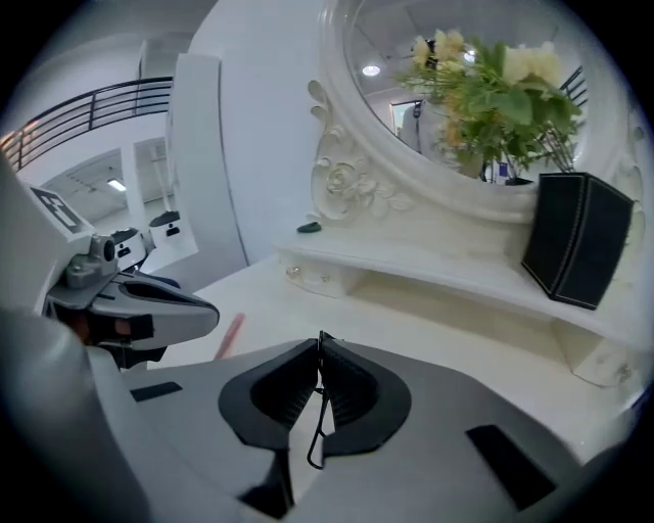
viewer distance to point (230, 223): 770mm
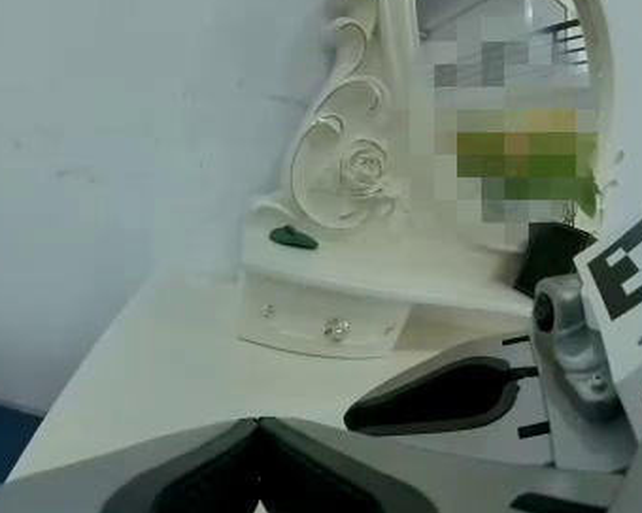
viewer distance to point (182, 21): 281mm
